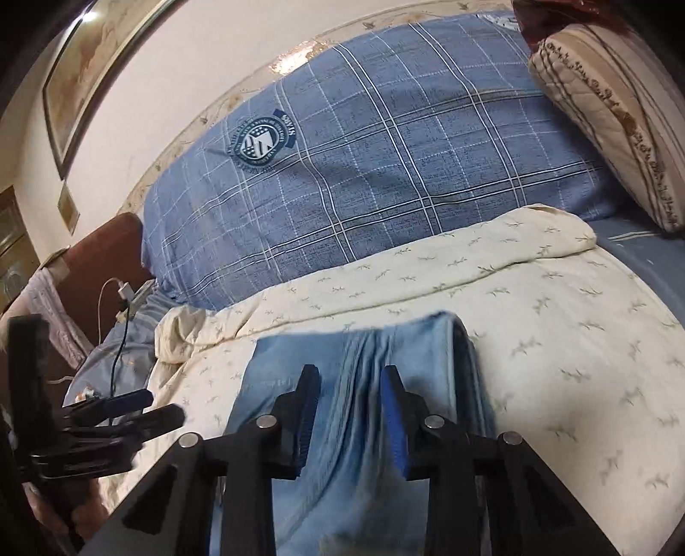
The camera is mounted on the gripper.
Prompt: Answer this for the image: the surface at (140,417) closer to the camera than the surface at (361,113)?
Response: yes

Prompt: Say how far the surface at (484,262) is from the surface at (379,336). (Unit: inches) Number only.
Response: 7.1

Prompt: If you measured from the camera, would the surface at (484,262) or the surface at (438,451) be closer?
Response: surface at (438,451)

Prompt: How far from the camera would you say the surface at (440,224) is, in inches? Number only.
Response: 15.0

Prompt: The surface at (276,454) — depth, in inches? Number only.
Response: 2.6

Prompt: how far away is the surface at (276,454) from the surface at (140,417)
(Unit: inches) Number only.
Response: 5.3

